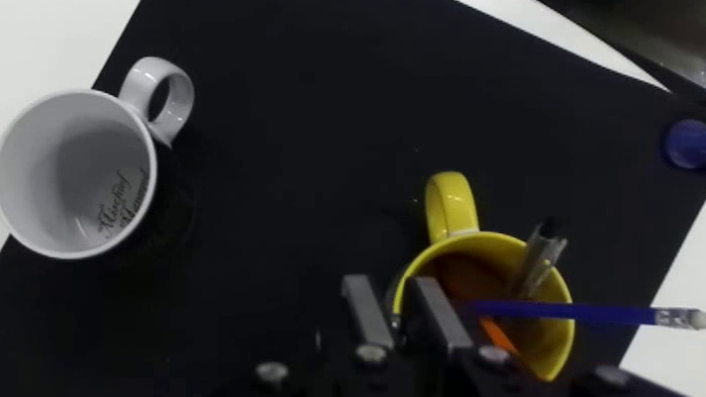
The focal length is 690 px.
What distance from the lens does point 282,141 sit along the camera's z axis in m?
0.443

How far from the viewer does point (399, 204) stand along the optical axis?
1.433 ft

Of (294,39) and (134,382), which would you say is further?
(294,39)

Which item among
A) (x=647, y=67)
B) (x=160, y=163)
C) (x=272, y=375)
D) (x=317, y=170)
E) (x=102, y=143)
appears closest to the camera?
(x=272, y=375)

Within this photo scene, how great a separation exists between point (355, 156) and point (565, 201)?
0.129 meters

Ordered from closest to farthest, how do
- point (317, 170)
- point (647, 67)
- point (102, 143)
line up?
point (102, 143), point (317, 170), point (647, 67)

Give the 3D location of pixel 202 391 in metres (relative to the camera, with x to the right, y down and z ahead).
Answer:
(-0.094, 0.120, 0.416)

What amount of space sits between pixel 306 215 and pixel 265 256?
1.43 inches

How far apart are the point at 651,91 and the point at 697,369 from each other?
0.165 metres

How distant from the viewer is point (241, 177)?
0.438 meters

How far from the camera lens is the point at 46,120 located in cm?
35.4

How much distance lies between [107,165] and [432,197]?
20.1 centimetres

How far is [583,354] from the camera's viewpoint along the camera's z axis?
423 mm

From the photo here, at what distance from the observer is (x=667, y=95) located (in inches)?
17.70

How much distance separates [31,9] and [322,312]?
0.286 meters

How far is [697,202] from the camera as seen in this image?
1.439 ft

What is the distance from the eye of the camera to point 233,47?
0.453 meters

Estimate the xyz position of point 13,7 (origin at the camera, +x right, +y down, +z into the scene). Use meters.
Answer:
(-0.234, -0.132, 0.458)

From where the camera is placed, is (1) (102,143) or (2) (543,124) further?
(2) (543,124)

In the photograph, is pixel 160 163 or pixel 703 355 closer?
pixel 160 163

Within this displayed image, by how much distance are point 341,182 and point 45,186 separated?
179 millimetres

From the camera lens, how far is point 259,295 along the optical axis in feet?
1.397

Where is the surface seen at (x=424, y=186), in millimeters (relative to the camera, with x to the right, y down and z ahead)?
(43, -7, 439)
